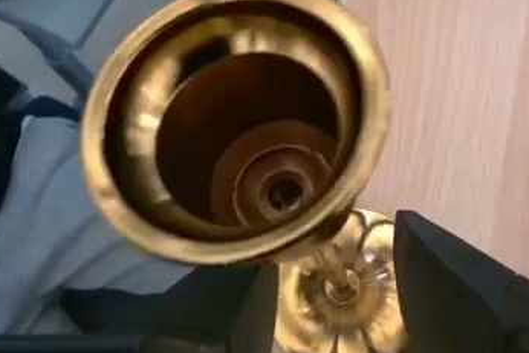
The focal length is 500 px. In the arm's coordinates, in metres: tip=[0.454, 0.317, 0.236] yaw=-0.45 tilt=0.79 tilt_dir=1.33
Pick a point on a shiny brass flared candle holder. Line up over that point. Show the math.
Shiny brass flared candle holder: at (245, 138)
Spot straight below the gripper: (367, 283)
Gap right in the image ~ -0.019 m
Gap up in the image ~ 0.018 m
Image right, in the arm's axes = (cos(yaw), sin(yaw)) = (cos(-0.45), sin(-0.45)) = (0.900, -0.435)
Image up, in the arm's axes = (-sin(yaw), cos(yaw)) = (0.435, 0.900)
Move = gap right * image right + gap up * image up = -0.019 * (0.900, -0.435) + 0.018 * (0.435, 0.900) = (-0.009, 0.024) m
Goal = tip + move = (0.454, 0.317) + (-0.009, 0.024) = (0.445, 0.341) m
Distance to move = sqrt((-0.009)**2 + 0.024**2) = 0.026 m
Lined up before moving (within 0.02 m)? 0.026 >= 0.02, so no
